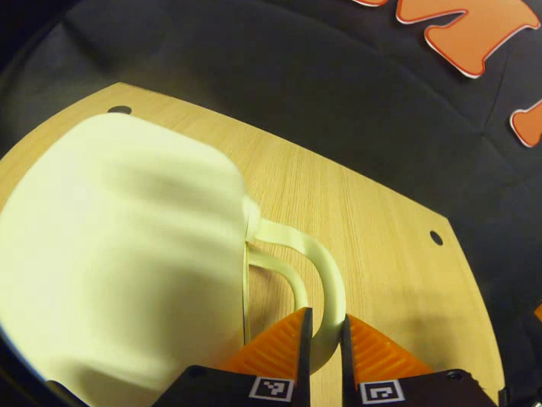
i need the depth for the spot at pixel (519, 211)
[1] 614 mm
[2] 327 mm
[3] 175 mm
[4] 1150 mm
[2] 327 mm
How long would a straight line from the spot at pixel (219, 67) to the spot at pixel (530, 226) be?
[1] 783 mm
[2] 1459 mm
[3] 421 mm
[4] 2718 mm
[1] 783 mm
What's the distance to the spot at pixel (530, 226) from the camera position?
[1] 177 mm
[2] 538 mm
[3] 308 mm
[3] 308 mm
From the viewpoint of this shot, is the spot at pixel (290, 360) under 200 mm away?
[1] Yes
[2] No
[1] Yes
